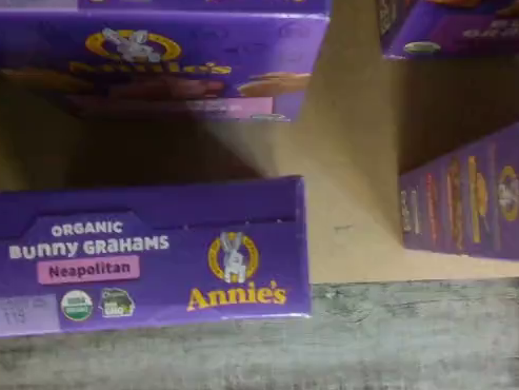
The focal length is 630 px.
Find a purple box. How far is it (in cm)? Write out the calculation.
Position in the image: (15, 264)
Opposite edges: (102, 191), (110, 328)
Size in the image = √((110 - 102)² + (328 - 191)²) = 137 px
Actual size ≈ 4.3 cm
Depth = focal length × actual size / size in the image = 630 × 4.3 / 137 = 19.8 cm
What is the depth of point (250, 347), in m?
0.47
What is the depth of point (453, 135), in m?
0.40
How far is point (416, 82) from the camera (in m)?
0.40
